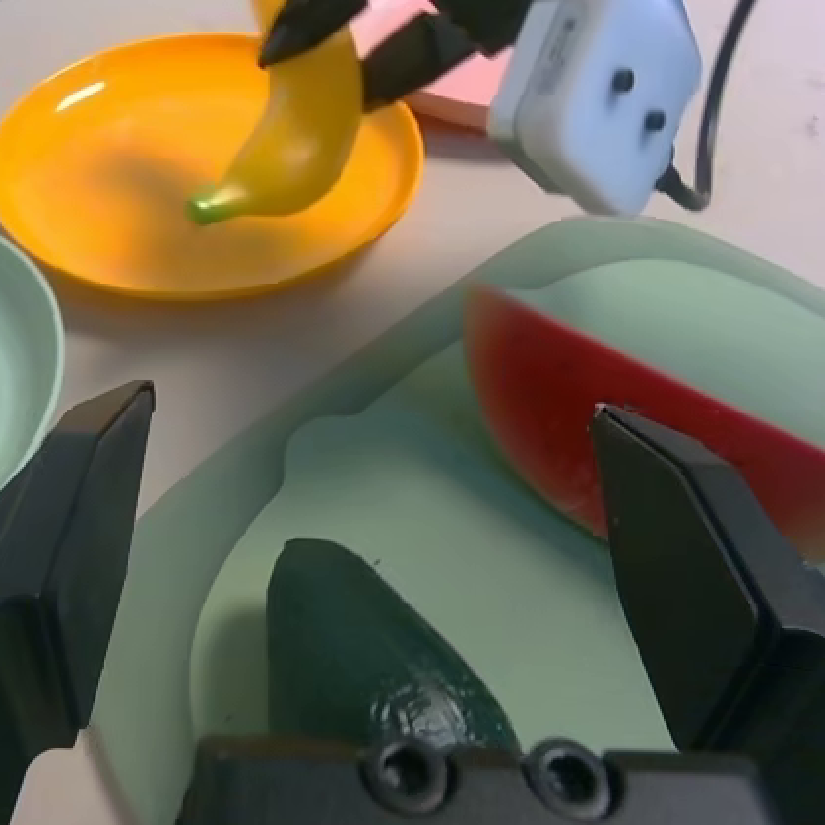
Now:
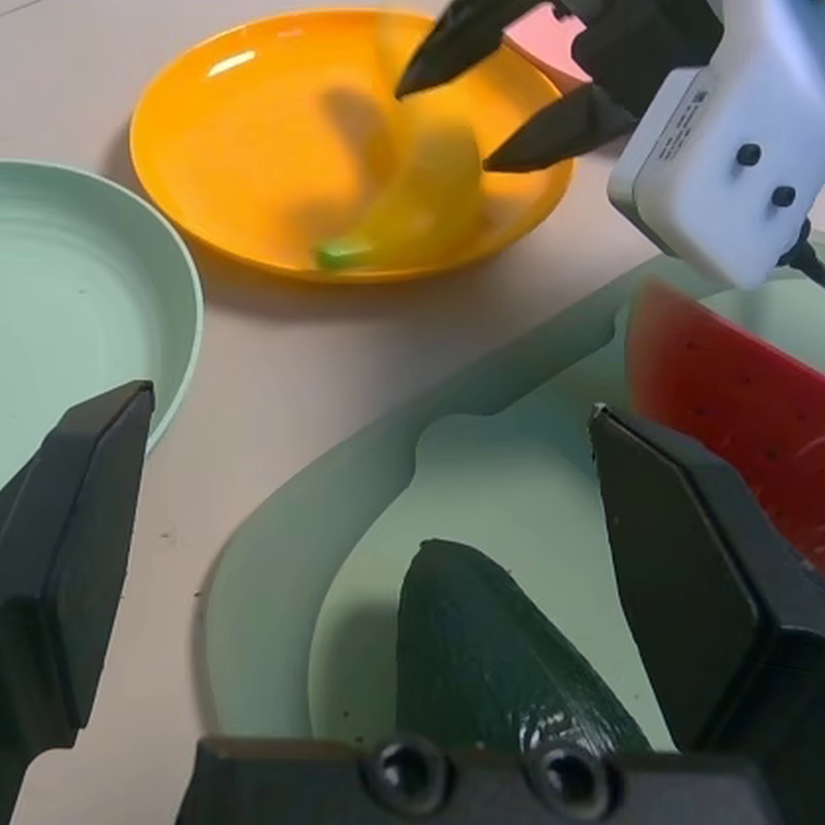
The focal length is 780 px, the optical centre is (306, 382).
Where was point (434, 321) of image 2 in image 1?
[292, 331]
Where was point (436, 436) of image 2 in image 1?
[299, 440]
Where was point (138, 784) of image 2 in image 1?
[29, 811]
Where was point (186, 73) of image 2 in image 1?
[36, 108]
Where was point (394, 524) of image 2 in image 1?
[264, 528]
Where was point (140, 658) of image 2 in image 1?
hidden
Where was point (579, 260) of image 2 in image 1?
[425, 262]
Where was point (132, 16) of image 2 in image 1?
out of view
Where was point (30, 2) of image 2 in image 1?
out of view
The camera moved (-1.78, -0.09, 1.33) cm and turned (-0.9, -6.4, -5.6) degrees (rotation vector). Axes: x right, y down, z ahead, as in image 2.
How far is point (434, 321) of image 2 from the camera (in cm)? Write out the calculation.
Match in image 1: (292, 331)
Lens distortion: small
Corrected for the turn = (292, 331) rotated by (0.9, 6.4, 5.6) degrees = (385, 322)
Parallax in x = 385 - 434 = -49 px
Pixels from centre = 385 - 306 = 79 px
Depth = (focal length · move right - pixels from centre · move ahead) / parallax = (780 · (-1.78) - 79 · 1.33) / (-49) = (-1388.4 - 105.07) / (-49) = -1493.47 / (-49) = 30.5 cm
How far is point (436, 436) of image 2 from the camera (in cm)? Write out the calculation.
Match in image 1: (299, 440)
Lens distortion: small
Corrected for the turn = (299, 440) rotated by (0.9, 6.4, 5.6) degrees = (381, 431)
Parallax in x = 381 - 436 = -55 px
Pixels from centre = 381 - 306 = 75 px
Depth = (focal length · move right - pixels from centre · move ahead) / parallax = (780 · (-1.78) - 75 · 1.33) / (-55) = (-1388.4 - 99.75) / (-55) = -1488.15 / (-55) = 27.1 cm
